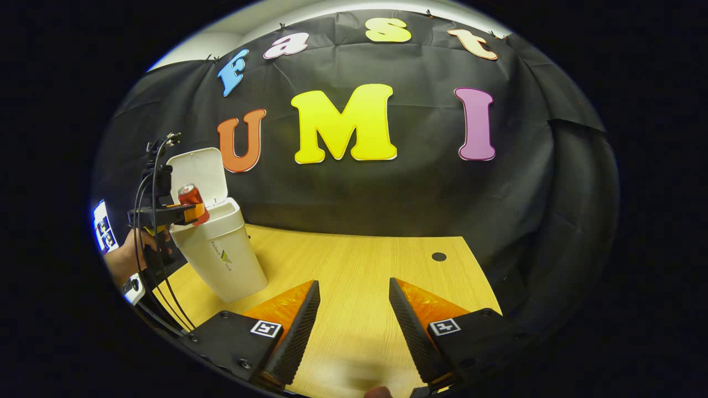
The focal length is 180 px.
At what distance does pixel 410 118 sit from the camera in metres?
0.485

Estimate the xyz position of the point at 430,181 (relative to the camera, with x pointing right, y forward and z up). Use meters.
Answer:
(0.256, 0.555, 0.088)

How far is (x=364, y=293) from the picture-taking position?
1.415 feet

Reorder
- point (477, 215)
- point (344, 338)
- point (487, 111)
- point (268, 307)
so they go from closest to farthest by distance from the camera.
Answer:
point (268, 307), point (344, 338), point (487, 111), point (477, 215)

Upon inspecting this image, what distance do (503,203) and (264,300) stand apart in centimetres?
91.1

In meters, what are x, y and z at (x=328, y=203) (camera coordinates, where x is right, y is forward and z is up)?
(-0.097, 0.660, 0.004)

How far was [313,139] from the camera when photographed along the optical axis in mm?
568

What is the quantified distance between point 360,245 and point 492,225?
0.562 m

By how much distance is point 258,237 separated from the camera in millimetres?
705

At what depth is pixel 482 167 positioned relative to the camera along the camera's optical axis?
1.613ft

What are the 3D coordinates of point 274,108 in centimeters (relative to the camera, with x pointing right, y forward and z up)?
(-31.4, 54.7, 42.7)

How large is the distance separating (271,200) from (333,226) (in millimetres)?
294

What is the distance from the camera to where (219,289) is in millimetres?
311

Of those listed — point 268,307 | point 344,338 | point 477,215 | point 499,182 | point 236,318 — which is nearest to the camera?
point 236,318

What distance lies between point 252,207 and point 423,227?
75.6cm

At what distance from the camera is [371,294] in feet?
1.396

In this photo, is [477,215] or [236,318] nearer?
[236,318]

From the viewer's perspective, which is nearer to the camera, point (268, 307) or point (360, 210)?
point (268, 307)

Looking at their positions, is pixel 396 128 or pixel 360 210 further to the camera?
pixel 360 210

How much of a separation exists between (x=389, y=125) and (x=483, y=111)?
1.188 ft

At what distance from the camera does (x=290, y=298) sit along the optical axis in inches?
4.32

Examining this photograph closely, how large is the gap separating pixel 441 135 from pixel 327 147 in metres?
0.384

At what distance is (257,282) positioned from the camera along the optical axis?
403mm
